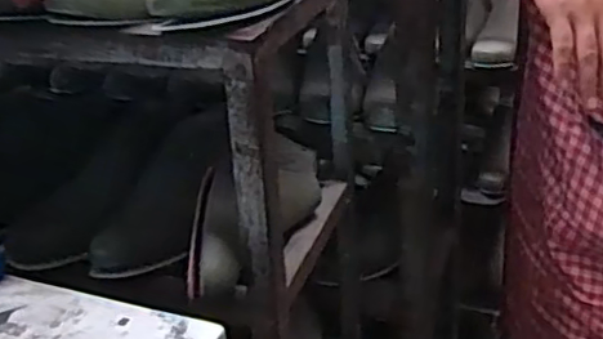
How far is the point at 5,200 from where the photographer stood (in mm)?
937

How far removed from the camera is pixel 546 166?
82.9 cm

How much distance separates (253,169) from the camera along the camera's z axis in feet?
1.998

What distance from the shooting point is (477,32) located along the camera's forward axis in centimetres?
110.8

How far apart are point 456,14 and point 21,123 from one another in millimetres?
574

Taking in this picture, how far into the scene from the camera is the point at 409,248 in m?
0.914

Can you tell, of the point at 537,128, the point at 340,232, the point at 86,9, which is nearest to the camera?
the point at 86,9

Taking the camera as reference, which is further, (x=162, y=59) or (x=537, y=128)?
(x=537, y=128)

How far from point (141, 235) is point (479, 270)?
0.783 m

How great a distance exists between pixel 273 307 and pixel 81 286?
0.602ft

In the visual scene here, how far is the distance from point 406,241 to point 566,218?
200 millimetres

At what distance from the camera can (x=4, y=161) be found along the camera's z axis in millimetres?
959

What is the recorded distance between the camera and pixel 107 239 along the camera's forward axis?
0.722m

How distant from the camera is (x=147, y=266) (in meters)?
0.742

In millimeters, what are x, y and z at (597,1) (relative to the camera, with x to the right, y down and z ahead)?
(264, -150, 629)

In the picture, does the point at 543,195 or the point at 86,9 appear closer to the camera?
the point at 86,9

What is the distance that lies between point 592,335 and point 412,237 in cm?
23.7

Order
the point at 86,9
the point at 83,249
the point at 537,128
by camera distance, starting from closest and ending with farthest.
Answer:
1. the point at 86,9
2. the point at 83,249
3. the point at 537,128

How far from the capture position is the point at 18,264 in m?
0.670

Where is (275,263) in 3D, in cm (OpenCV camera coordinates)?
(-2.2, 8.2, 66.0)

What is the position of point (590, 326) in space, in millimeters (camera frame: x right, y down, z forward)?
(332, 181, 829)

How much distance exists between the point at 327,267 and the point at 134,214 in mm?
294
